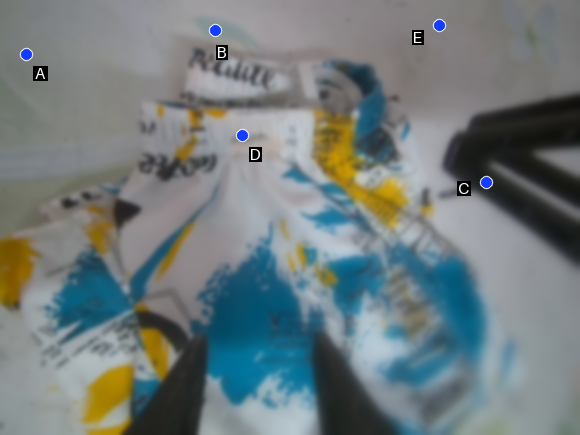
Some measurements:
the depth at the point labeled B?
18.1 centimeters.
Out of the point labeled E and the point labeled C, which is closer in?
The point labeled C.
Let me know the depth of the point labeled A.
13.4 centimeters.
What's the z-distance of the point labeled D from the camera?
14.0 centimeters.
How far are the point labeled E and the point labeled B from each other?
23.7 centimeters.
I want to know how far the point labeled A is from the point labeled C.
26.1 centimeters.
